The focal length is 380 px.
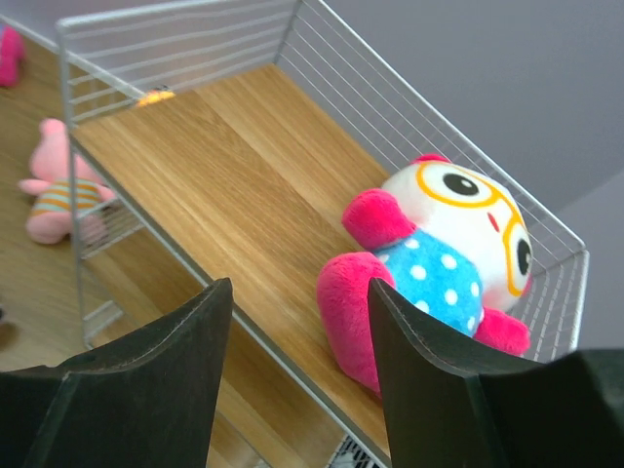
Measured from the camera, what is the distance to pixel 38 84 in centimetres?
71.6

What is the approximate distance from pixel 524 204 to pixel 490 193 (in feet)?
0.217

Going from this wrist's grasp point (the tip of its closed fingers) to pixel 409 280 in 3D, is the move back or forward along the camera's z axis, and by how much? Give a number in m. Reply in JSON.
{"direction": "forward", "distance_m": 0.048}

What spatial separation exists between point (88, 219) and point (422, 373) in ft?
2.005

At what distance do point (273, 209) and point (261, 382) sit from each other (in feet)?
0.608

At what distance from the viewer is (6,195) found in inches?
23.21

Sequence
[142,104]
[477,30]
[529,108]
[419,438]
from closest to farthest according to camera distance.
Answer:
[419,438] → [142,104] → [477,30] → [529,108]

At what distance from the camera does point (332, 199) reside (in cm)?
28.9

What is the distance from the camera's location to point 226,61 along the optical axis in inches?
11.57

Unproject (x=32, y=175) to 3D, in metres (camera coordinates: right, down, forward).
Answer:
(-0.464, -0.101, 0.622)

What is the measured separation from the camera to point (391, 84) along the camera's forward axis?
1.019 feet

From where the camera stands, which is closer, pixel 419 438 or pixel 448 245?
pixel 419 438

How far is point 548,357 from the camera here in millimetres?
226

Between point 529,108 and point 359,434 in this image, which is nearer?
point 359,434

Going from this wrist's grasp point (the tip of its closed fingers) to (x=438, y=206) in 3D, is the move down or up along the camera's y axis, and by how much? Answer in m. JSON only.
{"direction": "up", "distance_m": 0.037}

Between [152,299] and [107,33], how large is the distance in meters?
0.235

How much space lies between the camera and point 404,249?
0.208 m

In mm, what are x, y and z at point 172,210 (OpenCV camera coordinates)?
(-84, -15, 225)

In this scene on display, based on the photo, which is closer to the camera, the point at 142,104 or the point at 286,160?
the point at 142,104

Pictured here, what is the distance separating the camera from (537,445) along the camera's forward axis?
4.2cm

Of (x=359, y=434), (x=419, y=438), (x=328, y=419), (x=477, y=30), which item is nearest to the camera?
(x=419, y=438)

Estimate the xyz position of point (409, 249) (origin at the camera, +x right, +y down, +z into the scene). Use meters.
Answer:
(0.052, 0.007, 0.208)

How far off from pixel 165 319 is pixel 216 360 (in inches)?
1.12

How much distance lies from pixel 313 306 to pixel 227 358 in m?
0.164

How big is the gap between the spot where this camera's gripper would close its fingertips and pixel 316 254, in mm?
106

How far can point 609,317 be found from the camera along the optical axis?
0.527 meters

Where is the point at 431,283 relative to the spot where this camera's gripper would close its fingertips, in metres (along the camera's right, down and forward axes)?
(0.067, 0.005, 0.049)
